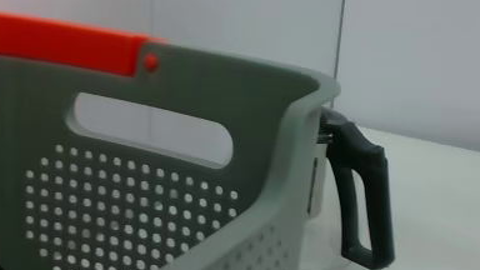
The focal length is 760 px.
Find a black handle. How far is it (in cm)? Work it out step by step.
Position in the image: (351, 154)
Edges: (350, 121), (374, 269)
Size in pixels = sqrt((374 - 350)^2 + (269 - 121)^2) = 150 px
Real size: about 10.9 cm
Distance = focal length * real size / size in pixels = 760 * 10.9 / 150 = 55.2 cm
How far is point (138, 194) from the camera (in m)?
0.442
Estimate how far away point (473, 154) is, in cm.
90.3
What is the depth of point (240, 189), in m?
0.408
